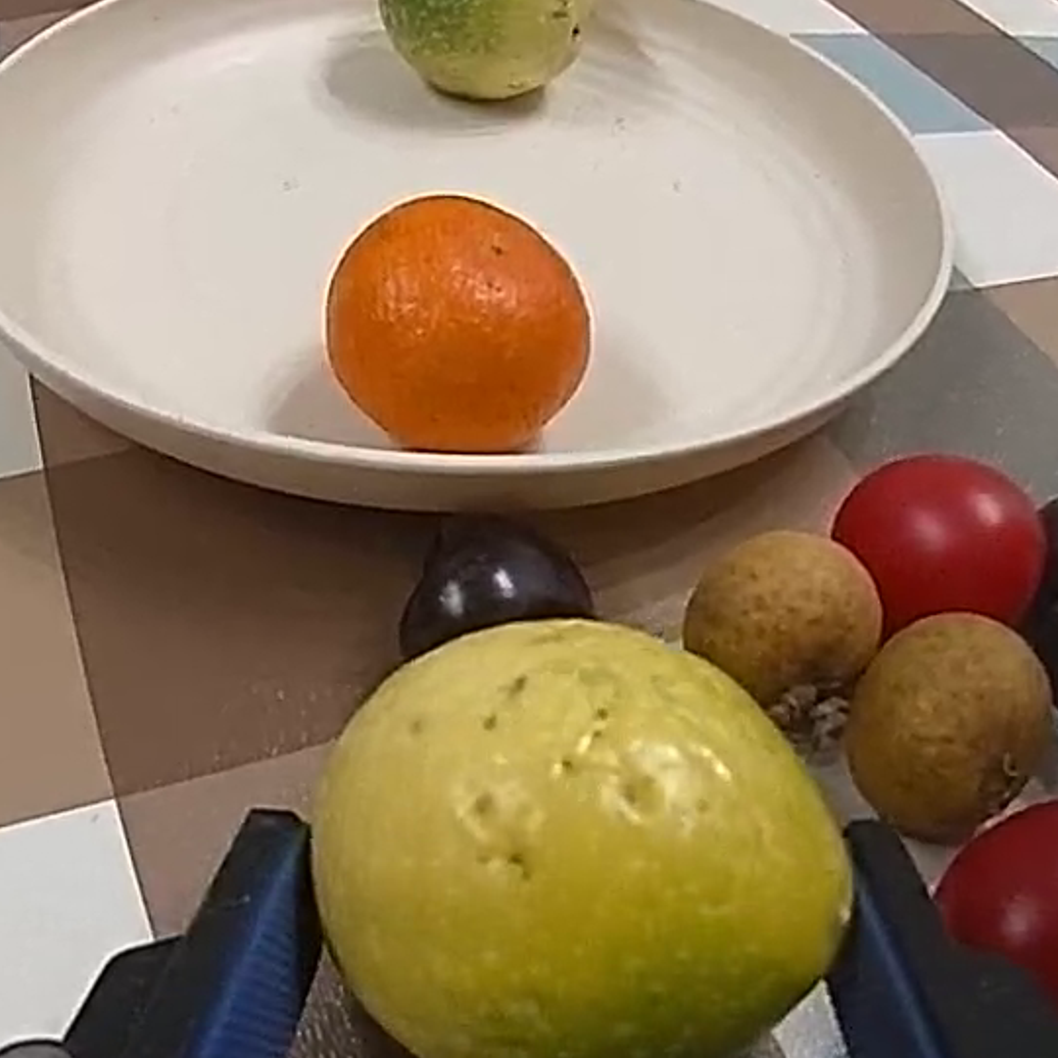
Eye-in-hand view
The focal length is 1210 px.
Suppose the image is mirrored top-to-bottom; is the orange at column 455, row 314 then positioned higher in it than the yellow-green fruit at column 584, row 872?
no

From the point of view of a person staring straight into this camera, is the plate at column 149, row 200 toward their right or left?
right

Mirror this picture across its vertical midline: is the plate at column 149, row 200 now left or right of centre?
right

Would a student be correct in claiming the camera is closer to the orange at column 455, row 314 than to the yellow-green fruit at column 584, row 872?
no

